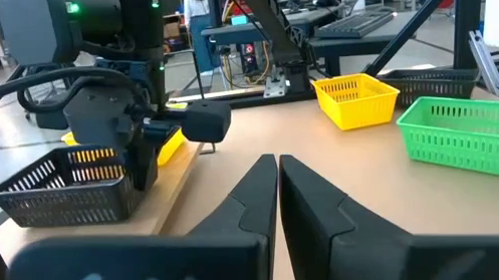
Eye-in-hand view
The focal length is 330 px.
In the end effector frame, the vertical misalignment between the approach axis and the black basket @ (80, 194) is 15.2 cm down.
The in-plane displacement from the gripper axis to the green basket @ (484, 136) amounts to 30.4 cm to the right and 12.2 cm down.
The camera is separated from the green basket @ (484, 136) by 42.9 cm.
